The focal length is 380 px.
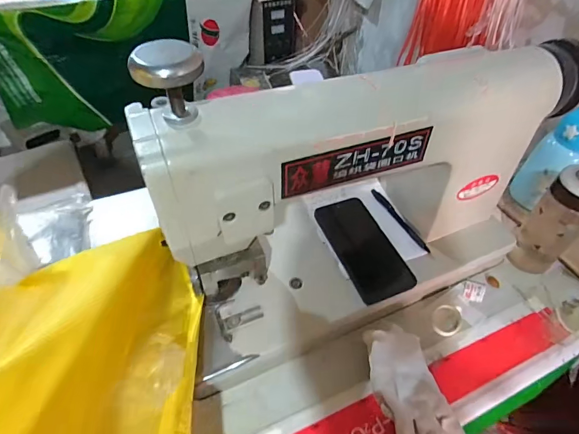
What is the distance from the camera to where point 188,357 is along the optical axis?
1.283ft

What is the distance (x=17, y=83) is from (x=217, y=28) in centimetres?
79.0

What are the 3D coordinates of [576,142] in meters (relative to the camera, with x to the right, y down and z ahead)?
(0.428, -0.110, 0.542)

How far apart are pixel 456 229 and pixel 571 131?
226mm

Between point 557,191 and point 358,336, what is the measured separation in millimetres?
324

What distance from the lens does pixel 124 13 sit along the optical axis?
4.563 ft

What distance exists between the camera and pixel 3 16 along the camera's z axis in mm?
1262

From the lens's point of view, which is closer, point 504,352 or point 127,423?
point 127,423

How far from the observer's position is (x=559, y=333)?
0.499 meters

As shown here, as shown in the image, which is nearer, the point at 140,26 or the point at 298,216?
the point at 298,216

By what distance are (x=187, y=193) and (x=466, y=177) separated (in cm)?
35.1

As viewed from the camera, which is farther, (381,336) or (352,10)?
(352,10)

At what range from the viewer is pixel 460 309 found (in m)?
0.516

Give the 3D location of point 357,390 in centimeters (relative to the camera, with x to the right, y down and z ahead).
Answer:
(8.0, 20.5, 44.2)

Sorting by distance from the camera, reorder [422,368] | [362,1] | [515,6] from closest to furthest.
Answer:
[422,368] < [515,6] < [362,1]

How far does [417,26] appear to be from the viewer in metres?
0.970

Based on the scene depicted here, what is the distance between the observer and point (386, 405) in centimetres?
41.9

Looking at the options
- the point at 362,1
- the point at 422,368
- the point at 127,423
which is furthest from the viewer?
the point at 362,1

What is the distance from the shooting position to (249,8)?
1.574 meters

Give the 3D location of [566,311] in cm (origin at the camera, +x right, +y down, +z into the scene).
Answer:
(39.8, 13.7, 52.4)

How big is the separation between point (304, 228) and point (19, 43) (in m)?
1.386

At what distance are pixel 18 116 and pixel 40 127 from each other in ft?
0.265

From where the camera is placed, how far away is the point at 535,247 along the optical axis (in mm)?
537
